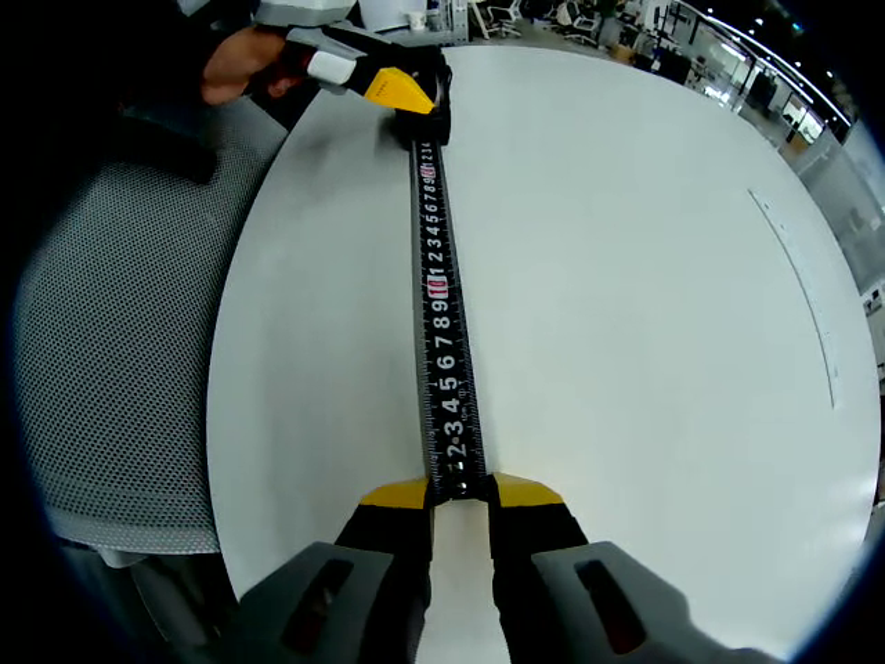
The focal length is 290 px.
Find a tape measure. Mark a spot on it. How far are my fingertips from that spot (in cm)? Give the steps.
Where the fingertips would meet: pixel (462, 473), depth ≈ 12.5 cm
Tape measure: pixel (447, 388), depth ≈ 12.8 cm
Ahead = object depth - fingertip depth = 12.8 - 12.5 = 0.3 cm
Right of the fingertips ≈ -0.7 cm
Down from the fingertips ≈ -4.0 cm
Total distance = √(ahead² + right² + down²) = √(0.3² + (-0.7)² + (-4.0)²) = 4.1 cm
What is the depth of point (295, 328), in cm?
15.8
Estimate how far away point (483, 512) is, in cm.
11.9
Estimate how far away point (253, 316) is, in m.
0.16
